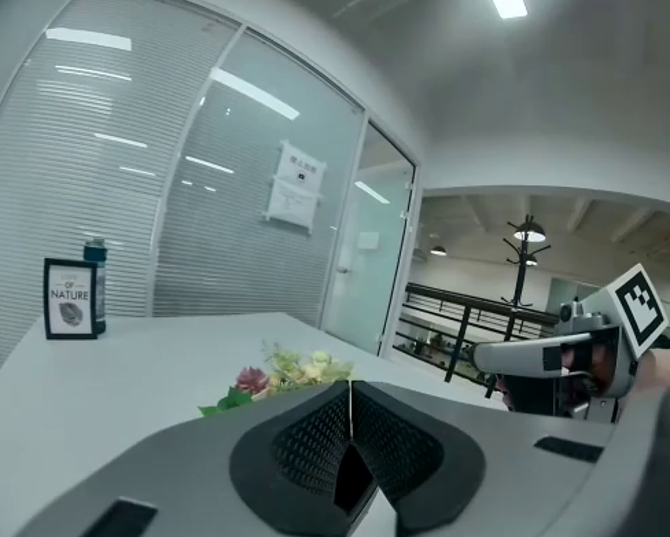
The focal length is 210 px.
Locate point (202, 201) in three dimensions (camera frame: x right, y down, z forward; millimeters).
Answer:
(-663, -339, 930)

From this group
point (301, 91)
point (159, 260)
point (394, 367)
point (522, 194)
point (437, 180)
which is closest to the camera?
point (394, 367)

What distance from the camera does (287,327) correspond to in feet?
2.788

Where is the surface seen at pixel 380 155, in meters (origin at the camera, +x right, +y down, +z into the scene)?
(0.450, -1.146, 1.928)

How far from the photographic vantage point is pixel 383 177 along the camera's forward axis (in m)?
2.238

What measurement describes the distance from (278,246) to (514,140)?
2488 millimetres

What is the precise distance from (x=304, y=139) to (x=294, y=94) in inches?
12.79

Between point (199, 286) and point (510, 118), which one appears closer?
point (199, 286)

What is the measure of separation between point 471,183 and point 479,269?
6.460ft

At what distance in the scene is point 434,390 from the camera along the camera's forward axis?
19.11 inches

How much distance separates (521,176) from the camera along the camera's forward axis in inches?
56.88

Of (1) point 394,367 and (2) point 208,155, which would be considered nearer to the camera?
(1) point 394,367

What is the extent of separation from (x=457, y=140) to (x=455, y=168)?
0.401 metres

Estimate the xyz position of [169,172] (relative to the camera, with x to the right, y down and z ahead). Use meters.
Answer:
(-0.780, -0.456, 0.797)

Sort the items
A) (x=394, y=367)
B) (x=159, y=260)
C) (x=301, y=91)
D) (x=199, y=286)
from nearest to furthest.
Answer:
(x=394, y=367) → (x=159, y=260) → (x=199, y=286) → (x=301, y=91)

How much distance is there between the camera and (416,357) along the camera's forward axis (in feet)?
7.899

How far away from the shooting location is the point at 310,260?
1413 mm

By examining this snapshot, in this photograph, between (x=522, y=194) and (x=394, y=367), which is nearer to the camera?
(x=394, y=367)

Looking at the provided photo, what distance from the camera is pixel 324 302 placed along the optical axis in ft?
5.026

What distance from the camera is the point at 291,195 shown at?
1.243 meters

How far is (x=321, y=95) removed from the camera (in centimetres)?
126.6

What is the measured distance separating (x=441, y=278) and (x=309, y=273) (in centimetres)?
309.1

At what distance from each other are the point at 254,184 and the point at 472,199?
3.176 m
